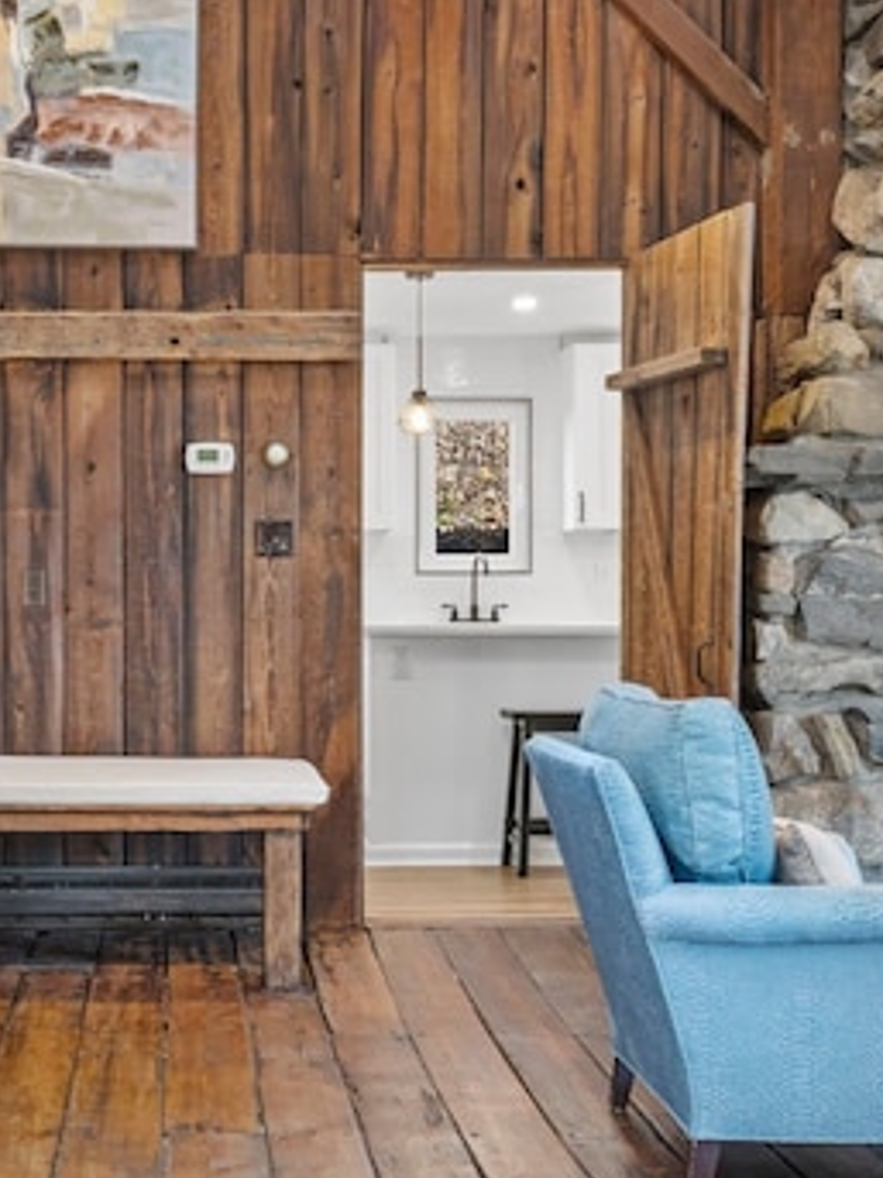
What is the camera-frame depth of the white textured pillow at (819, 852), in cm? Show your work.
Opposite edges: (776, 868), (862, 868)
Physical size across the view ≈ 15.2 cm
Size in pixels = 862 - 776 = 86 px
Focal length ≈ 1610 px
Distance = focal length * physical size / size in pixels = 1610 * 15.2 / 86 = 284.6 cm
